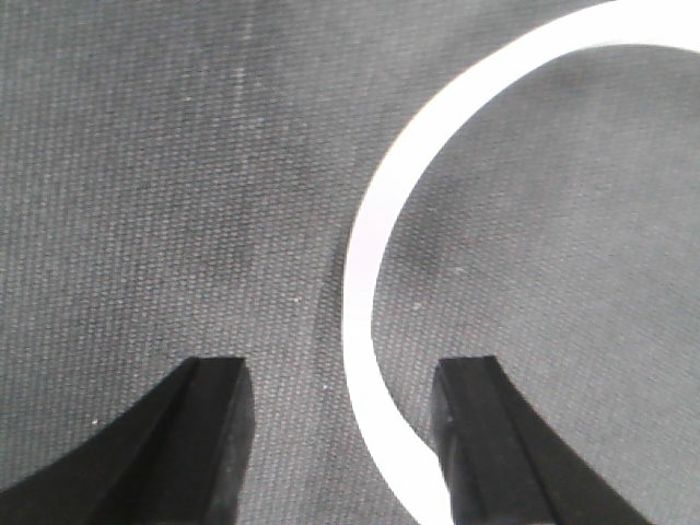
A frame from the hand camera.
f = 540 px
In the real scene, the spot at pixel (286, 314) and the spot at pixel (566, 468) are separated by 9.5 centimetres, point to point.
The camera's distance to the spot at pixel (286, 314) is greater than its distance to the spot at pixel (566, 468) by 8.2 centimetres.
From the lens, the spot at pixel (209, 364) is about 10.2 centimetres away.
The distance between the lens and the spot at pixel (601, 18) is 13.1 centimetres.
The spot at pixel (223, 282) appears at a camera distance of 15.5 centimetres.
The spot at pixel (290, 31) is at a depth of 14.3 centimetres.
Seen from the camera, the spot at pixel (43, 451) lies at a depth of 16.3 centimetres.
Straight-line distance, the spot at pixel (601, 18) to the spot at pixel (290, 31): 7.7 centimetres.
